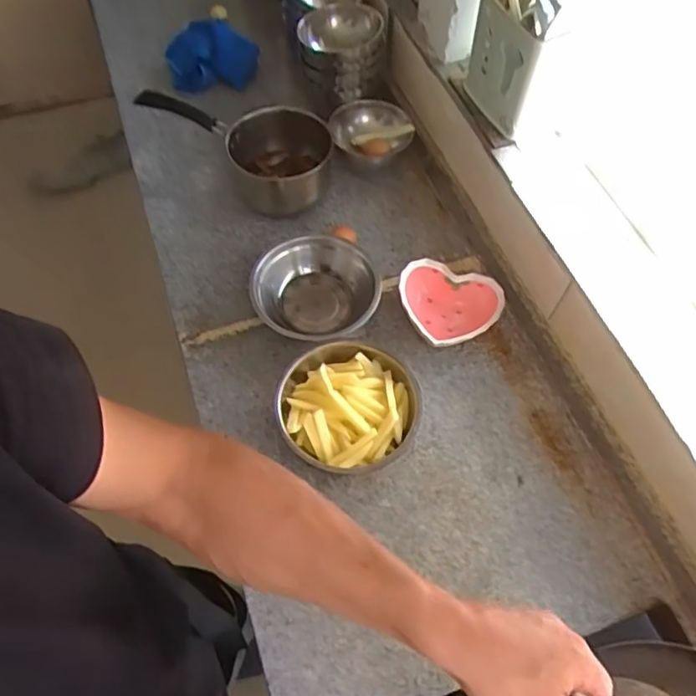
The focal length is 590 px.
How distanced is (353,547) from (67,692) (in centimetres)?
18.3

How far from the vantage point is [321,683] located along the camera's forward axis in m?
0.641

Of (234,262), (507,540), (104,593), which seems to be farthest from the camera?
(234,262)

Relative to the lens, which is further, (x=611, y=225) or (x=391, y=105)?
(x=391, y=105)

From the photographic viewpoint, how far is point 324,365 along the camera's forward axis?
76.8 cm

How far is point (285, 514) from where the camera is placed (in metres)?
0.399

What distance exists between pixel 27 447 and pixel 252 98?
995 millimetres

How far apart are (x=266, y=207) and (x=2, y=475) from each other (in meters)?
0.750

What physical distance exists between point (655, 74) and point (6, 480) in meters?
0.729

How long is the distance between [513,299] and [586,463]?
0.246 m

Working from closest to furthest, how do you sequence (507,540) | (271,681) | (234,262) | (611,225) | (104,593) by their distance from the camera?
(104,593) < (271,681) < (507,540) < (611,225) < (234,262)

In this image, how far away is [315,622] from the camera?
2.203 ft

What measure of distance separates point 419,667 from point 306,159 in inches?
31.44

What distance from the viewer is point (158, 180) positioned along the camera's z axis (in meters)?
1.022

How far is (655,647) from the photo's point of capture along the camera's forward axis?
526 mm

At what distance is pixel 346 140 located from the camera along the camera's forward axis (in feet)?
3.372

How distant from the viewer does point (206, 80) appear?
3.843 feet

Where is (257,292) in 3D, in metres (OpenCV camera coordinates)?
(-0.126, -0.077, 0.814)

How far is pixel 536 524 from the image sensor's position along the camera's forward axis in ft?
2.398

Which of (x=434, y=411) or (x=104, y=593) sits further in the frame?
(x=434, y=411)

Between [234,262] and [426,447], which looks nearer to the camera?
[426,447]

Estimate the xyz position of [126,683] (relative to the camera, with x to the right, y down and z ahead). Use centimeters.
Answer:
(-12.9, 19.6, 34.3)

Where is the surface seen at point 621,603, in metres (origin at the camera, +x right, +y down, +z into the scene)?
(0.317, 0.296, 0.681)
